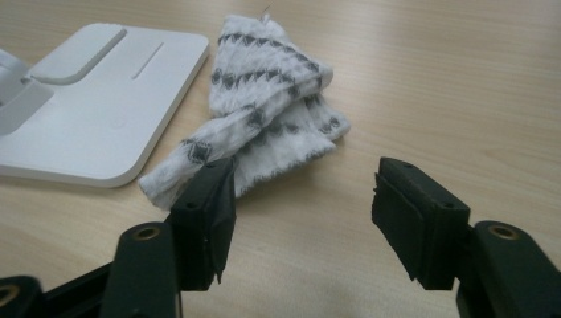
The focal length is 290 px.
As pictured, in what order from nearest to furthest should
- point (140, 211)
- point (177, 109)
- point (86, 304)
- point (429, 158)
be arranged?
point (86, 304), point (140, 211), point (429, 158), point (177, 109)

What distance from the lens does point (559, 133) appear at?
0.660 feet

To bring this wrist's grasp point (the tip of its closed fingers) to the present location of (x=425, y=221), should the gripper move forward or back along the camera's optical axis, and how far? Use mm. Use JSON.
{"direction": "back", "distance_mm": 41}

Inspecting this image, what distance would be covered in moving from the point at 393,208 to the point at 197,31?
0.290 metres

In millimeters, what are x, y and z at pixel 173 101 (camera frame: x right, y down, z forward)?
(-77, -42, 207)

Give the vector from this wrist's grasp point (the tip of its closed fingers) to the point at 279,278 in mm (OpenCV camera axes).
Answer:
(-9, 51, 26)

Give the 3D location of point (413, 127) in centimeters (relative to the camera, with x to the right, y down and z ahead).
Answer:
(9.5, -2.2, 20.5)

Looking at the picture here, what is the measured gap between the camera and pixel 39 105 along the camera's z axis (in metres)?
0.199

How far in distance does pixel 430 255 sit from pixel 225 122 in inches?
4.21

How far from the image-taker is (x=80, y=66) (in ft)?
0.743

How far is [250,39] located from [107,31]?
0.157 metres

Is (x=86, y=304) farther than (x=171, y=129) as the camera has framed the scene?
No

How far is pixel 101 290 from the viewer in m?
0.062

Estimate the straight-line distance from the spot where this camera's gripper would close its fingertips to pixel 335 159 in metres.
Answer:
0.079

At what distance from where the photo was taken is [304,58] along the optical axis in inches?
7.64

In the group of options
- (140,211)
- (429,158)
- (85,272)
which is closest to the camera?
(85,272)

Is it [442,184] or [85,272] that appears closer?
[85,272]

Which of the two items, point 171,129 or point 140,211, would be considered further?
point 171,129

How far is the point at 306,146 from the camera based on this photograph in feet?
0.516

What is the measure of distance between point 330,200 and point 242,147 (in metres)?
0.058

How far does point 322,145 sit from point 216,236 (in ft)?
0.308

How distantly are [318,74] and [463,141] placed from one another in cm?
11.0

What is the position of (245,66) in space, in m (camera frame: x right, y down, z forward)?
(-0.023, -0.062, 0.194)

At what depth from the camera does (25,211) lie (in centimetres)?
16.2

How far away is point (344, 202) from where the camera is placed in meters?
0.166

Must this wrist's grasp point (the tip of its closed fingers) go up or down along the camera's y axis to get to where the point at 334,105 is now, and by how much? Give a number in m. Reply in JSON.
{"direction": "up", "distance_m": 0.048}

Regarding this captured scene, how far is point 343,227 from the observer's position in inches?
6.12
